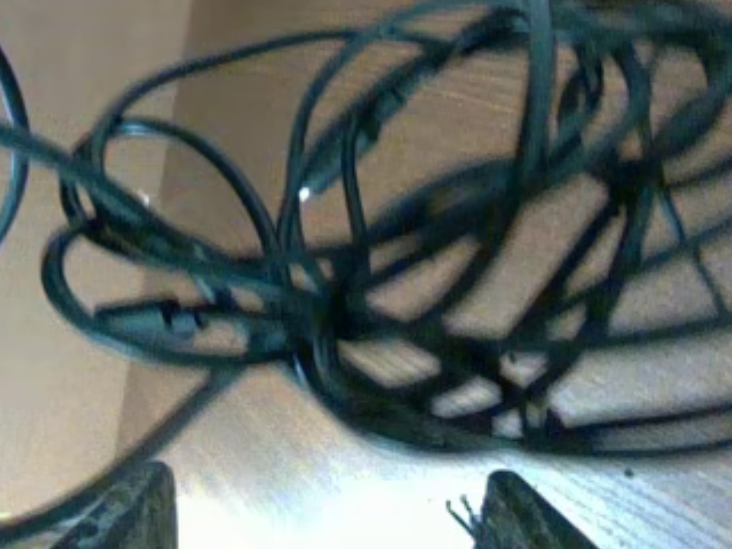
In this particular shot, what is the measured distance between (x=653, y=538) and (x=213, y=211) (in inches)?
20.44

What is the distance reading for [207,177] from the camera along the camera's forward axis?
2.407 feet

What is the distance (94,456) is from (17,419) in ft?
0.36

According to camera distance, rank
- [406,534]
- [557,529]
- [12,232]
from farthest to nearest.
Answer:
[12,232] > [406,534] > [557,529]

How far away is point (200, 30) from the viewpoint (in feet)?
2.61

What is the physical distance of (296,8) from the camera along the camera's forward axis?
59.3 cm

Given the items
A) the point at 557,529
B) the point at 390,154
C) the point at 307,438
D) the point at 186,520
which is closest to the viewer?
the point at 557,529

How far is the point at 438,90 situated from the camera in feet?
1.39

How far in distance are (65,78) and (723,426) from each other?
752mm

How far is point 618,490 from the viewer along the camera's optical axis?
12.03 inches

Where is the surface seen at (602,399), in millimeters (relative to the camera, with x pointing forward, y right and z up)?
(314, 97, -51)

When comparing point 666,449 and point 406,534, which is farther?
point 406,534

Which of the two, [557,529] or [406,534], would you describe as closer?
[557,529]

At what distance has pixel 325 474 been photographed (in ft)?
1.64

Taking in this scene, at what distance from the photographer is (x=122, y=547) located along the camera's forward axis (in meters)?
0.07

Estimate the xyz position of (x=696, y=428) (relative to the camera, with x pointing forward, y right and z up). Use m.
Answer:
(0.278, 0.120, -0.056)

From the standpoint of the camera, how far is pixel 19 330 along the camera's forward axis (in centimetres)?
85.3

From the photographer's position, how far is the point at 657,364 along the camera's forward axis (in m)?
0.29

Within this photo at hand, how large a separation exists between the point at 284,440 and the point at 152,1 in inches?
21.27

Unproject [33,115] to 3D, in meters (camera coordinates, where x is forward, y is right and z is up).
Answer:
(0.794, -0.368, 0.176)

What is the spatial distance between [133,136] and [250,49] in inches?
10.23

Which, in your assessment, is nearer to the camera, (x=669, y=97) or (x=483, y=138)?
(x=669, y=97)
